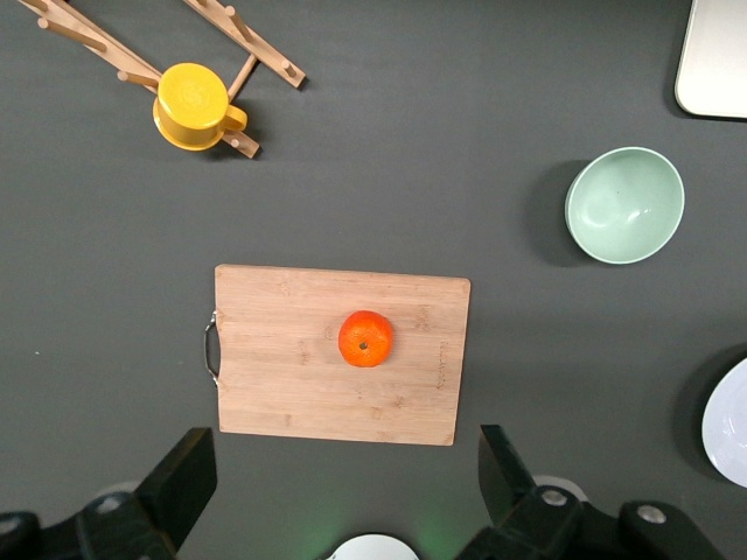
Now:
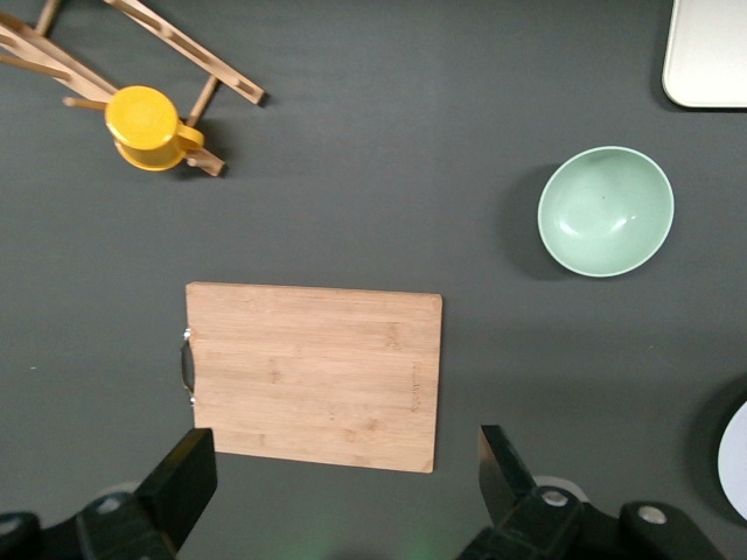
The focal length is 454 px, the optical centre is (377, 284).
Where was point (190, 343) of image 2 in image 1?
[218, 326]
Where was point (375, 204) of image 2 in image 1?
[410, 192]
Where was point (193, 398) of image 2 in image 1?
[217, 381]
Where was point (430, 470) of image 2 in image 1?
[450, 443]
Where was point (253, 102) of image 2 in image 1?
[294, 85]
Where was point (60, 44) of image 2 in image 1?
[81, 10]
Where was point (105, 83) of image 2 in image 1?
[135, 55]
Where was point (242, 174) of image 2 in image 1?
[277, 157]
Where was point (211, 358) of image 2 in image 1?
[239, 341]
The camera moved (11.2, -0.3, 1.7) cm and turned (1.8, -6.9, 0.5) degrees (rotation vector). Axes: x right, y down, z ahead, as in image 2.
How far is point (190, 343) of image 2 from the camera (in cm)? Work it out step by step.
Same point in image 1: (218, 326)
Lens distortion: small
Without the rotation = (218, 326) rotated by (-1.8, 6.9, -0.5) degrees = (277, 340)
Parallax in x = 277 − 190 = 87 px
Pixels from centre = 277 − 377 = -100 px
Depth = (focal length × move right − pixels from centre × move ahead) ÷ parallax = (454 × 11.2 − (-100) × 1.7) ÷ 87 = (5084.8 − (-170)) ÷ 87 = 5254.8 ÷ 87 = 60.4 cm
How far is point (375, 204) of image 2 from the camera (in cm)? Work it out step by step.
Same point in image 1: (410, 192)
Lens distortion: small
Without the rotation = (410, 192) rotated by (-1.8, 6.9, -0.5) degrees = (465, 205)
Parallax in x = 465 − 375 = 90 px
Pixels from centre = 465 − 377 = 88 px
Depth = (focal length × move right − pixels from centre × move ahead) ÷ parallax = (454 × 11.2 − 88 × 1.7) ÷ 90 = (5084.8 − 149.6) ÷ 90 = 4935.2 ÷ 90 = 54.8 cm
